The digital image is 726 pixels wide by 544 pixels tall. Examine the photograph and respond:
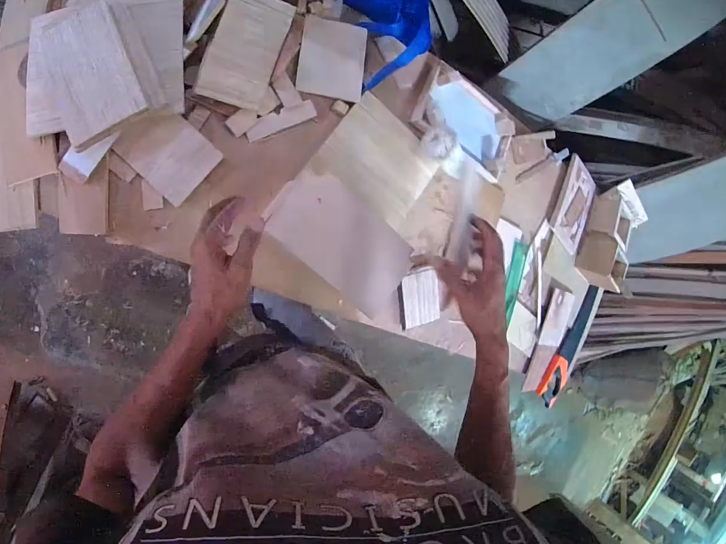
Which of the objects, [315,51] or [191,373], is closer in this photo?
[191,373]

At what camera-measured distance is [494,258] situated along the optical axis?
446mm

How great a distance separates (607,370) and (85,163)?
3473 millimetres

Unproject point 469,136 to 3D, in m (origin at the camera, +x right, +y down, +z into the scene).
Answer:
(0.226, -0.265, 0.681)

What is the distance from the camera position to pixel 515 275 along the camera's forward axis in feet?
2.549

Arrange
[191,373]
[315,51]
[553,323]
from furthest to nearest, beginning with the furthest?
[553,323] > [315,51] > [191,373]

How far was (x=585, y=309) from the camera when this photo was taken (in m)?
0.991

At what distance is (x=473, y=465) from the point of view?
1.235 feet

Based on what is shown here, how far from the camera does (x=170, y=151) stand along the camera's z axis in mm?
442

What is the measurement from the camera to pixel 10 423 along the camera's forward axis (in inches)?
36.53

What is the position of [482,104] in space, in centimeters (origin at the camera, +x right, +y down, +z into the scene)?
(26.8, -34.0, 68.1)

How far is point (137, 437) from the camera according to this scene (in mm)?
292

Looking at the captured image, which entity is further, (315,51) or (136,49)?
(315,51)

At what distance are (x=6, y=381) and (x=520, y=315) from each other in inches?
73.26

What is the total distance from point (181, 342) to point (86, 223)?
26.1cm

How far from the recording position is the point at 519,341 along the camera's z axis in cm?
84.5

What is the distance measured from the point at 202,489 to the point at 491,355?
0.345 metres

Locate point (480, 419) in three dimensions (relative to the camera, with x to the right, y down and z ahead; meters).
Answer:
(0.150, 0.172, 0.399)

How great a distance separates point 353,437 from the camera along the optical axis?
0.927ft

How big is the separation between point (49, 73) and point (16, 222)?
0.235 m

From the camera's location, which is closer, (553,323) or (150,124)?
(150,124)

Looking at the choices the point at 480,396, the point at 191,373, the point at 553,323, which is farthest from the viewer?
the point at 553,323

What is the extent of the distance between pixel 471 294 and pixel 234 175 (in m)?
0.381
